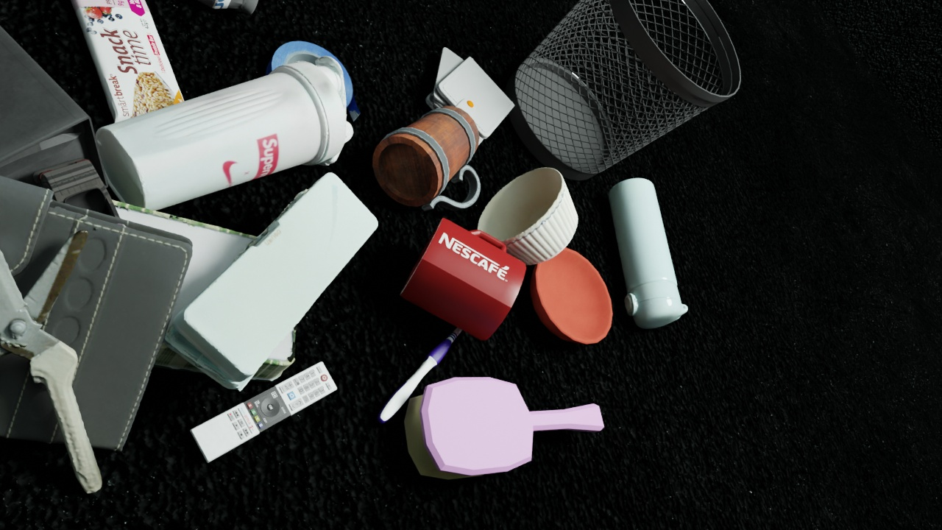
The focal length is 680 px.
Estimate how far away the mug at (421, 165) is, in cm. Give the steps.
Edge pixels: (383, 191), (468, 114)
True size across the line of sight ≈ 12.6 cm
Size in the image = sqrt((468 - 383)^2 + (191 - 114)^2) = 115 px
Depth = focal length * true size / size in the image = 680 * 12.6 / 115 = 74.5 cm
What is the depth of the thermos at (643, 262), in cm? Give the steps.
Edge pixels: (622, 180), (661, 327)
True size across the line of sight ≈ 20.5 cm
Size in the image = sqrt((661 - 622)^2 + (327 - 180)^2) = 152 px
Depth = focal length * true size / size in the image = 680 * 20.5 / 152 = 91.7 cm
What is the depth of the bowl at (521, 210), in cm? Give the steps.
Edge pixels: (563, 177), (507, 250)
True size across the line of sight ≈ 10.5 cm
Size in the image = sqrt((563 - 507)^2 + (250 - 177)^2) = 92 px
Depth = focal length * true size / size in the image = 680 * 10.5 / 92 = 77.6 cm
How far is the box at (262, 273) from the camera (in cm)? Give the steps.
Edge pixels: (360, 200), (195, 365)
True size across the line of sight ≈ 18.4 cm
Size in the image = sqrt((360 - 195)^2 + (365 - 200)^2) = 233 px
Depth = focal length * true size / size in the image = 680 * 18.4 / 233 = 53.7 cm
